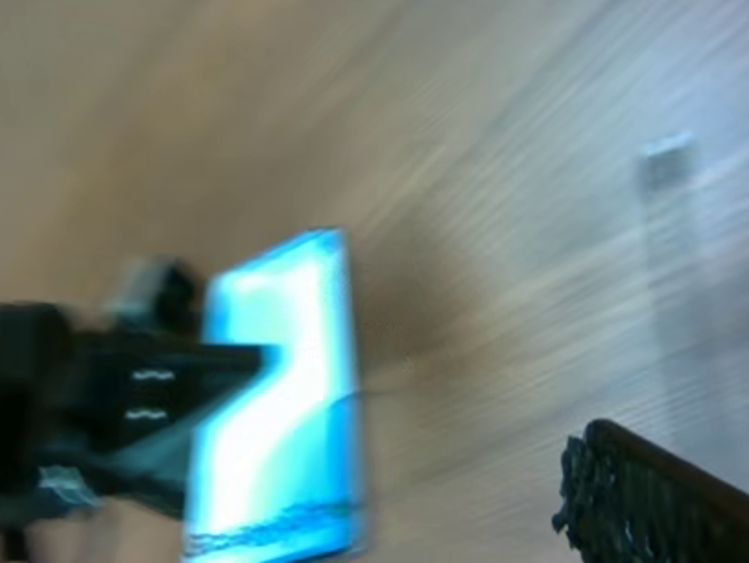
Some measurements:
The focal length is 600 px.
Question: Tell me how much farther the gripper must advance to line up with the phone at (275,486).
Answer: 0.109 metres

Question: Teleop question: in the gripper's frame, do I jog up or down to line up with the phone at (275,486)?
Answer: down

